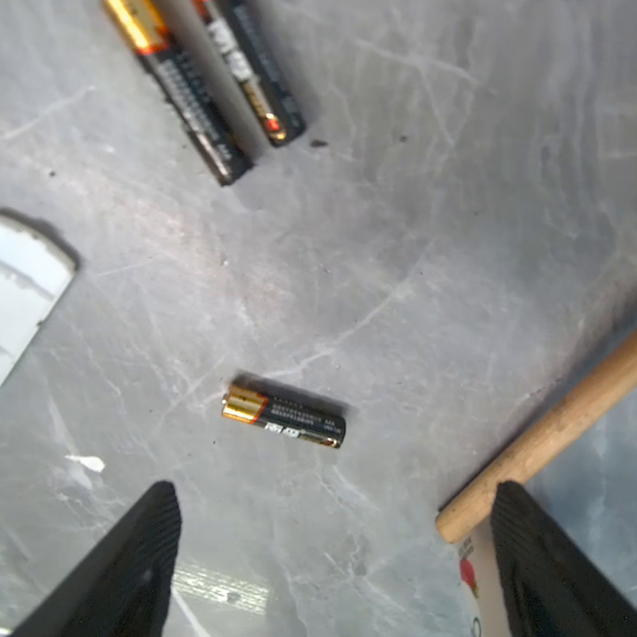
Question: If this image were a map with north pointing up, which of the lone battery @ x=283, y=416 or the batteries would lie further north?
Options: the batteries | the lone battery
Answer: the batteries

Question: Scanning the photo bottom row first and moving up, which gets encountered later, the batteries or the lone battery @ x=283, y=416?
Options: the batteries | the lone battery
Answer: the batteries

